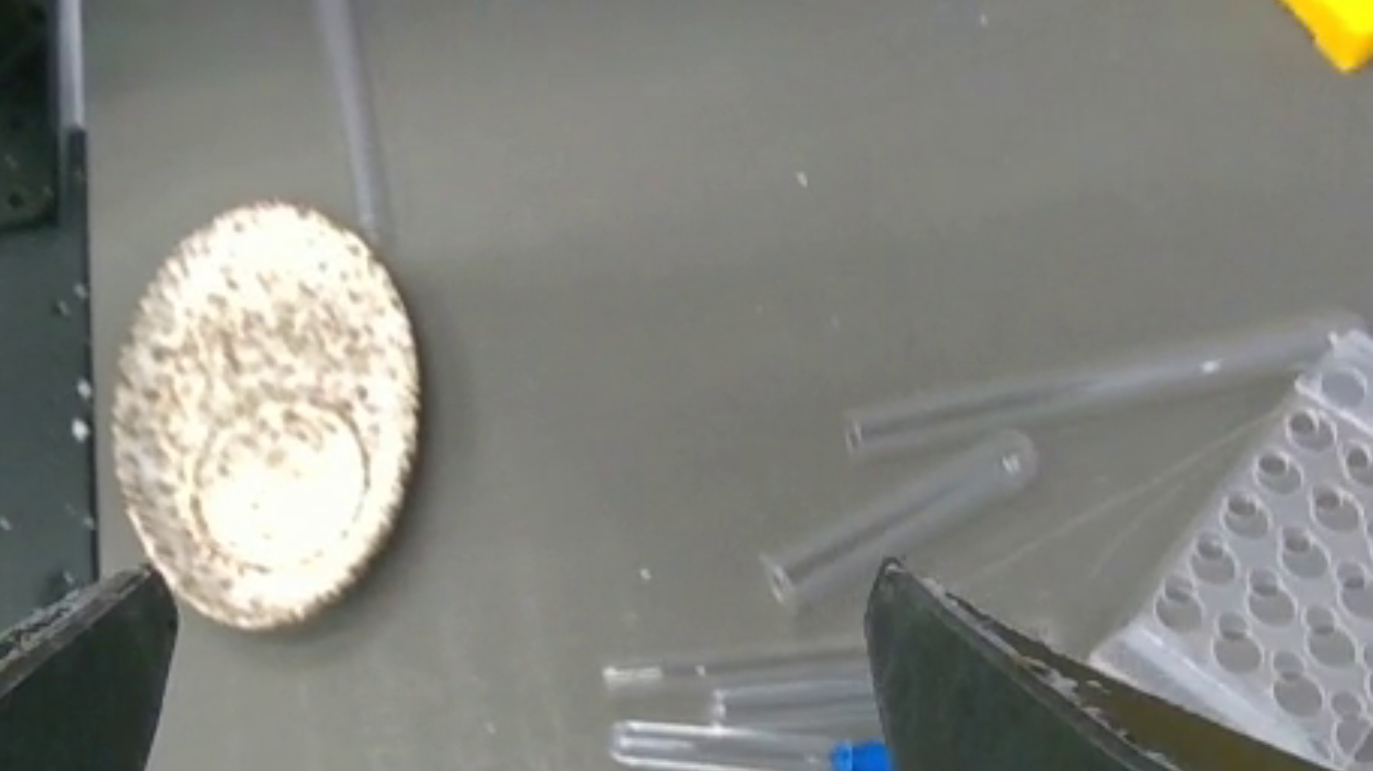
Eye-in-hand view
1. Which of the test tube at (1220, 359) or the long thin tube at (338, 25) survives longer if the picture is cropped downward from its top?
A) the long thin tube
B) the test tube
B) the test tube
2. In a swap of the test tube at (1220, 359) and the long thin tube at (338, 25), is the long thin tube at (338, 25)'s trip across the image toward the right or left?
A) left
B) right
B) right
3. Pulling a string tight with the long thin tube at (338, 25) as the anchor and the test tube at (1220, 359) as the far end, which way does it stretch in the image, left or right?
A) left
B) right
B) right
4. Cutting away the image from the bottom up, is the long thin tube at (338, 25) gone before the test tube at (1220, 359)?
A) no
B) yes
A) no
